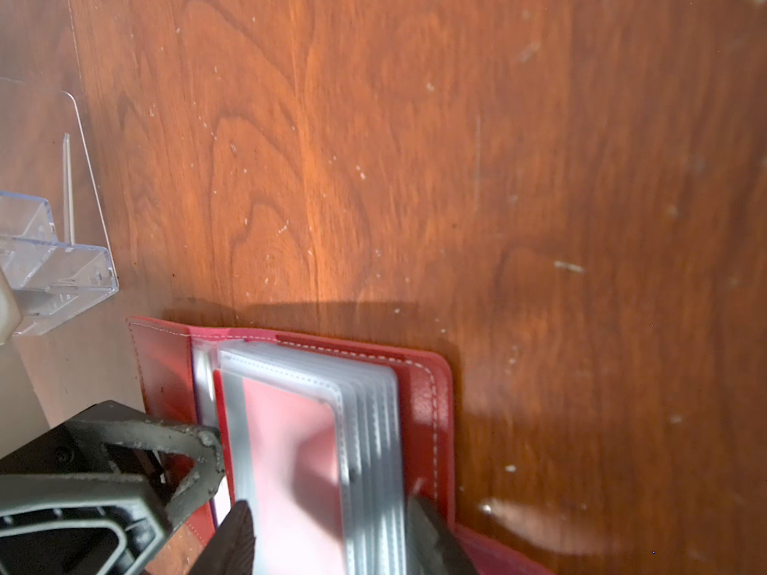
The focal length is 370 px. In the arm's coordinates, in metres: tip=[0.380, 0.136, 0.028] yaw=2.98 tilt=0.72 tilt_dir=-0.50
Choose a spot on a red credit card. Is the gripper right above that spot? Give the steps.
Red credit card: pixel (291, 445)
Spot straight below the gripper: (324, 520)
Gap right in the image ≈ -0.012 m
Gap up in the image ≈ 0.015 m
Image right, in the arm's axes = (cos(yaw), sin(yaw)) = (cos(2.98), sin(2.98)) = (-0.987, 0.161)
Image up, in the arm's axes = (-sin(yaw), cos(yaw)) = (-0.161, -0.987)
Move = gap right × image right + gap up × image up = -0.012 × (-0.987, 0.161) + 0.015 × (-0.161, -0.987) = (0.009, -0.017) m
Goal = tip + move = (0.380, 0.136) + (0.009, -0.017) = (0.389, 0.119) m
Distance to move = √(0.009² + (-0.017)²) = 0.019 m
Lined up (within 0.02 m)? 0.019 < 0.02, so yes
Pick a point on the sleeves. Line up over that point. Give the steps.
Sleeves: pixel (371, 423)
Spot straight below the gripper: (324, 520)
Gap right in the image ≈ 0.008 m
Gap up in the image ≈ 0.026 m
Image right, in the arm's axes = (cos(yaw), sin(yaw)) = (cos(2.98), sin(2.98)) = (-0.987, 0.161)
Image up, in the arm's axes = (-sin(yaw), cos(yaw)) = (-0.161, -0.987)
Move = gap right × image right + gap up × image up = 0.008 × (-0.987, 0.161) + 0.026 × (-0.161, -0.987) = (-0.012, -0.024) m
Goal = tip + move = (0.380, 0.136) + (-0.012, -0.024) = (0.368, 0.112) m
Distance to move = √((-0.012)² + (-0.024)²) = 0.027 m
Already lined up (within 0.02 m)? 0.027 ≥ 0.02, so no
